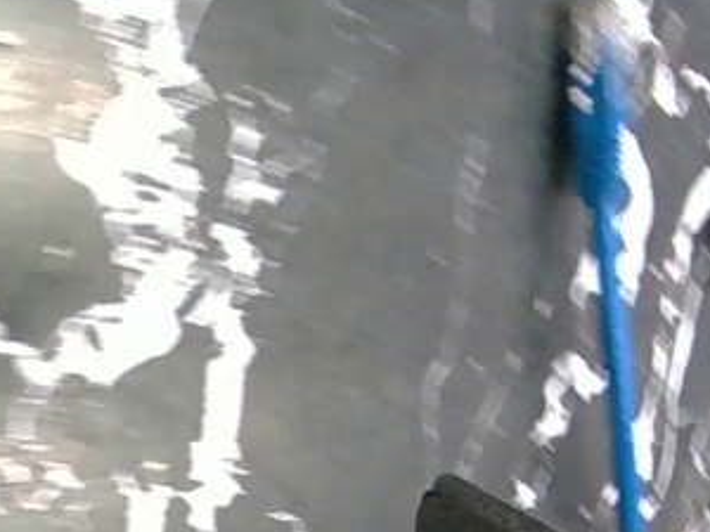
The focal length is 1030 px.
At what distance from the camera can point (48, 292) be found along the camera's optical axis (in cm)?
16.7

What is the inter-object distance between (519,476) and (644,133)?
0.09m

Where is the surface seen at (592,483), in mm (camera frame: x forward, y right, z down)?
(289, 62, 59)

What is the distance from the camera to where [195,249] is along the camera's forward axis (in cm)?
18.6

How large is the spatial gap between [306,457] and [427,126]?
0.07 metres

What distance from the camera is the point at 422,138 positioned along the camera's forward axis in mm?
221

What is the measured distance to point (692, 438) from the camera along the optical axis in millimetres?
317

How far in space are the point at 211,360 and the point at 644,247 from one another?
0.13 meters

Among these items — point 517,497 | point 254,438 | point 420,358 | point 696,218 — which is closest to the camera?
point 254,438

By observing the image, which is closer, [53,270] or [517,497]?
[53,270]

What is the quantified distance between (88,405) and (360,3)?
9.1 cm

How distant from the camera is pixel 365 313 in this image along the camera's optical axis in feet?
0.72

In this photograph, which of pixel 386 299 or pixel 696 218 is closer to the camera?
pixel 386 299

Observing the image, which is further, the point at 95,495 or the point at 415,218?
the point at 415,218

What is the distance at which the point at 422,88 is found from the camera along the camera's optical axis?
218mm

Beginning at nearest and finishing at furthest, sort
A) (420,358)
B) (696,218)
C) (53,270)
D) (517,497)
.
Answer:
(53,270)
(420,358)
(517,497)
(696,218)

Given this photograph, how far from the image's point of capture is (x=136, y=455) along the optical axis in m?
0.18

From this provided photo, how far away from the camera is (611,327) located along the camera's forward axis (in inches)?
10.14

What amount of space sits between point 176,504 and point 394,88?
0.303ft

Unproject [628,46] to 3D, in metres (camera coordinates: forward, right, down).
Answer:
(0.260, 0.061, -0.050)

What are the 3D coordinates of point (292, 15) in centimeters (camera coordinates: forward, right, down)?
(19.2, -1.2, -4.5)

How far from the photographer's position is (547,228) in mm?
254

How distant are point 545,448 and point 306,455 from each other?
0.08m
